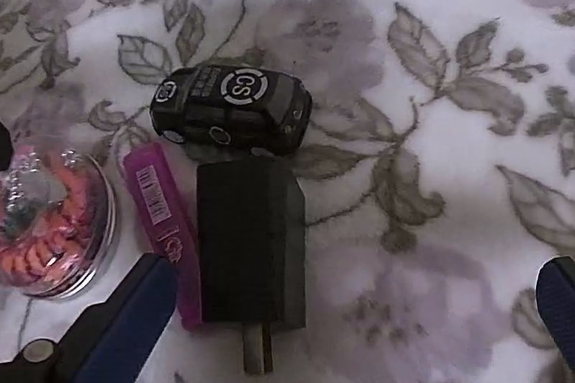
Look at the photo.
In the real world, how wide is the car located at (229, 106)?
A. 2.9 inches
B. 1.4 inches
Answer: B
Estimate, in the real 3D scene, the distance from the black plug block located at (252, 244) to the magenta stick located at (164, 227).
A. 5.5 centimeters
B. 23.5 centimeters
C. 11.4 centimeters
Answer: A
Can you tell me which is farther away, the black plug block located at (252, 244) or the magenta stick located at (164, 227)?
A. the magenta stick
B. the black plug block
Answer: A
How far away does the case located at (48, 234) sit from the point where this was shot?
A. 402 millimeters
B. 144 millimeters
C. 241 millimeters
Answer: B
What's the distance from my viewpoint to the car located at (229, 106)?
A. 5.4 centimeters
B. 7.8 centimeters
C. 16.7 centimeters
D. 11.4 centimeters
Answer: C
